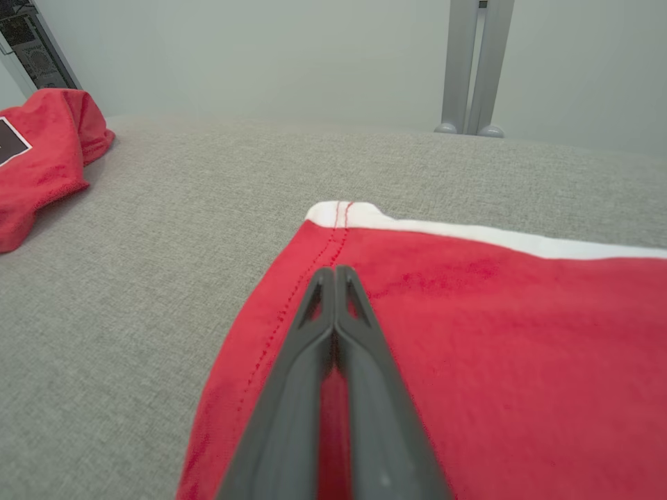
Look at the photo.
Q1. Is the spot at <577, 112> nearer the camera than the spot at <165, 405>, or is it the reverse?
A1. the spot at <165, 405>

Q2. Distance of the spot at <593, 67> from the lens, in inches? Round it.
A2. 17 inches

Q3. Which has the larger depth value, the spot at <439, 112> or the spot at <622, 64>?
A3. the spot at <439, 112>

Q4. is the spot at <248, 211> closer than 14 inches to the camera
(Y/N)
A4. Y

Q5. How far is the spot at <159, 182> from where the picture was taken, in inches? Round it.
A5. 10 inches

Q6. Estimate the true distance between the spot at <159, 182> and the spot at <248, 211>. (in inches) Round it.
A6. 4 inches

